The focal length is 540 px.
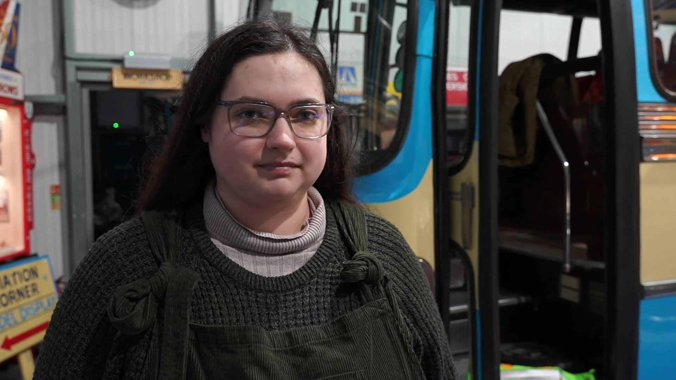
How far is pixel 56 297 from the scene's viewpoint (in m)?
3.82

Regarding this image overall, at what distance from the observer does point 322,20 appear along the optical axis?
2.76 meters

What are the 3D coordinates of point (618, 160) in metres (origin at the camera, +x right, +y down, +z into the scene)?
(1.10, -0.11, 2.11)

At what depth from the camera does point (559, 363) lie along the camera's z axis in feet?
9.13

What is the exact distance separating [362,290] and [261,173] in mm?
342

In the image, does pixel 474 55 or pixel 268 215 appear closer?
pixel 268 215

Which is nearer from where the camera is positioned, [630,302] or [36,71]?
[630,302]

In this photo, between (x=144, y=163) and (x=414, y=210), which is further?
(x=414, y=210)

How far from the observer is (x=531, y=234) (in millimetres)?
3469

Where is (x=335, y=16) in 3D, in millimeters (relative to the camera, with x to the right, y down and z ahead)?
(-15, -869, 2686)

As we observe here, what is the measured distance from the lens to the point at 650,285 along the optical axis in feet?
7.25

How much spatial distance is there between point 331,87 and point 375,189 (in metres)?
1.12

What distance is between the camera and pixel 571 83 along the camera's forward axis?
10.6ft

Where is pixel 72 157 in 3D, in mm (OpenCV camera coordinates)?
(-2887, -350, 5836)

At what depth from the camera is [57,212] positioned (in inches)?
235

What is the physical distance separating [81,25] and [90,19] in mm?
120

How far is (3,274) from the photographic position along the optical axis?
11.1 feet

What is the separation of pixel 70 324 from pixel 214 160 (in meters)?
0.45

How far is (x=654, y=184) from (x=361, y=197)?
1216 millimetres

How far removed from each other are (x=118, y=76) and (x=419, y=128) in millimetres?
4551

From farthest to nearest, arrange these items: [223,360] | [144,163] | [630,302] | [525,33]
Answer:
[525,33]
[630,302]
[144,163]
[223,360]

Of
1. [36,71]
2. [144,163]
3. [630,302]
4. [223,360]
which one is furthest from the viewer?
[36,71]

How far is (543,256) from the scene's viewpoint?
2949 mm
